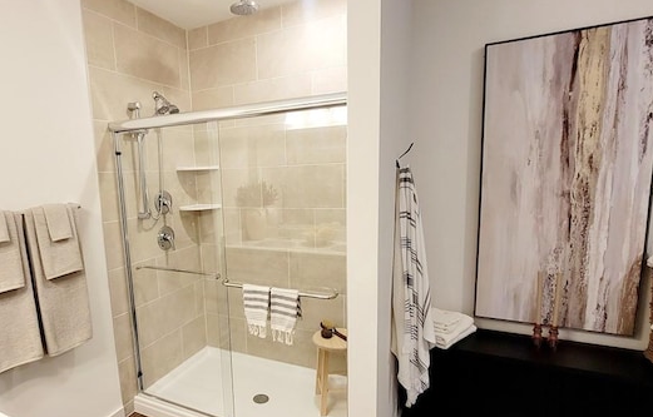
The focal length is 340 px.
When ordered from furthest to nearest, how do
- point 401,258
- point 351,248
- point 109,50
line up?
point 109,50
point 401,258
point 351,248

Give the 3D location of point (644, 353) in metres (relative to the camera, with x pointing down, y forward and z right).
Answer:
(0.69, 1.62, 1.49)

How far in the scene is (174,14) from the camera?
2.18m

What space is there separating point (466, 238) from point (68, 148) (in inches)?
85.8

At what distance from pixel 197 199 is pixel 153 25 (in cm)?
110

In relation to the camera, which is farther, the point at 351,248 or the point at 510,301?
the point at 510,301

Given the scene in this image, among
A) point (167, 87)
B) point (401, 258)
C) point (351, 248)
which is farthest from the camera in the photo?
point (167, 87)

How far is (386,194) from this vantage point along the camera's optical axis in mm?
1385

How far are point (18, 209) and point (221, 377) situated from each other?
1508 mm

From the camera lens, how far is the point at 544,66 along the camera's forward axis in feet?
5.76

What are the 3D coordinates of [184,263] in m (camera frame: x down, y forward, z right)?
(0.37, 2.26, -0.95)

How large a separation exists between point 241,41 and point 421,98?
4.01 ft

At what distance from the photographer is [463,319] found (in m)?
1.88

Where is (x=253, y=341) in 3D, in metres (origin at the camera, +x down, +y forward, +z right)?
(0.91, 2.30, -0.50)

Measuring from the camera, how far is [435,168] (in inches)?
80.2

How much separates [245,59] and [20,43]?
45.2 inches

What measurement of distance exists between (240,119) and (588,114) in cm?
172

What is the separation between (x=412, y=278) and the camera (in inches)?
61.5

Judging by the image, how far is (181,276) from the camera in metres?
2.28

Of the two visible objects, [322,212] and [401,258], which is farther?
[322,212]

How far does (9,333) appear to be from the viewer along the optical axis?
140 cm

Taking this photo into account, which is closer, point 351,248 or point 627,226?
point 351,248

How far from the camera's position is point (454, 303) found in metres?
2.06
